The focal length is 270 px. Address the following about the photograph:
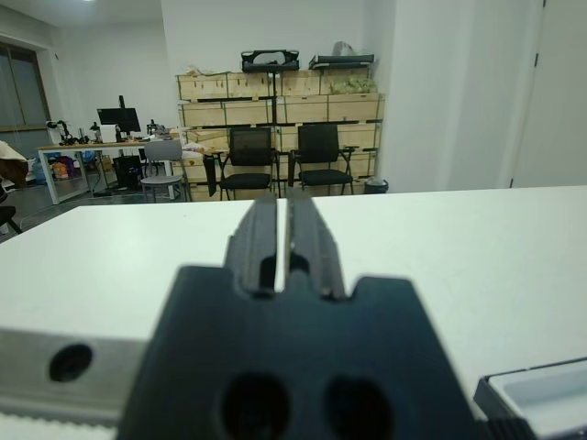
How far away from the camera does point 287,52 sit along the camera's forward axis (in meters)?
2.762

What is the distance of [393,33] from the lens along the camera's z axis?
2278 mm

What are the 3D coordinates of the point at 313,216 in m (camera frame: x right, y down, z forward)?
(0.013, -0.002, 0.097)

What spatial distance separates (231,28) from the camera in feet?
9.611

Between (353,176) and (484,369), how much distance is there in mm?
2832

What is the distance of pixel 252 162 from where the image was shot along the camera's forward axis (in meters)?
2.817

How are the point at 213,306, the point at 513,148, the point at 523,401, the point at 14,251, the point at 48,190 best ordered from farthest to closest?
the point at 48,190 > the point at 513,148 > the point at 14,251 > the point at 523,401 > the point at 213,306

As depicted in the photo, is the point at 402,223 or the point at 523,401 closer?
the point at 523,401

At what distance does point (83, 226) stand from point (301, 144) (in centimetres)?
234.0

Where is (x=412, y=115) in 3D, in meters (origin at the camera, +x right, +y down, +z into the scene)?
(1.233, -0.969, 2.480)

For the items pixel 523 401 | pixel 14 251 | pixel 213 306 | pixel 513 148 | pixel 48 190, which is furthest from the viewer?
pixel 48 190

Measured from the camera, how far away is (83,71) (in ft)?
15.045

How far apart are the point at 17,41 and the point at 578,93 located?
6.578 meters

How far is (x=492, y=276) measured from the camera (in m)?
0.329

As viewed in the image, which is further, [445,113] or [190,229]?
[445,113]

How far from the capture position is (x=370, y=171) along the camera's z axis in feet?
9.631

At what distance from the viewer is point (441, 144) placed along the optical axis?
8.152 ft

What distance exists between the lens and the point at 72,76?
15.127ft

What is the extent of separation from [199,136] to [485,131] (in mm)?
2741

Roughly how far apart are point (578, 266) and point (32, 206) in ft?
15.067

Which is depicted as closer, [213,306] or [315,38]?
[213,306]

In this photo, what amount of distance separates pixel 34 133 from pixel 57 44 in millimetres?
1581

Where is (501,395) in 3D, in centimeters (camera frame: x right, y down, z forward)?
(14.4, 11.2, 16.9)
